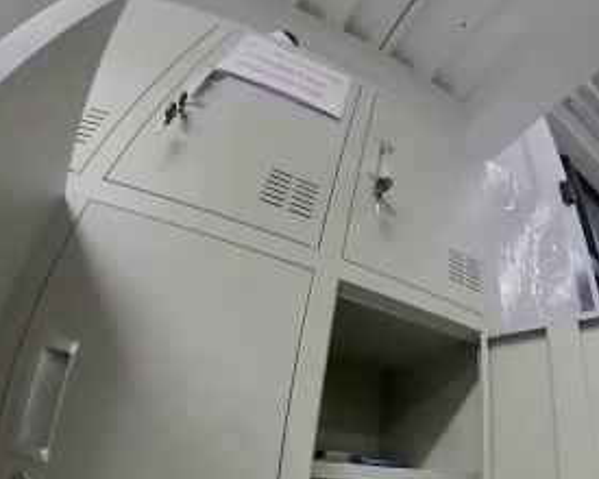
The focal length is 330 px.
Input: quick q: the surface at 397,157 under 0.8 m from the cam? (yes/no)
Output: Yes
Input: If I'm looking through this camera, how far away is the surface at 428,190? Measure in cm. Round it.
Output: 56 cm
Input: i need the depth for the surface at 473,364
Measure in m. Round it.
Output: 0.43 m
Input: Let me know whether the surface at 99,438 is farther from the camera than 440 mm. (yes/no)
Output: No
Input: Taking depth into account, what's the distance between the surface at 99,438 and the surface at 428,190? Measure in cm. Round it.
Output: 57 cm
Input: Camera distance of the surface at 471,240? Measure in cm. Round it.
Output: 53 cm
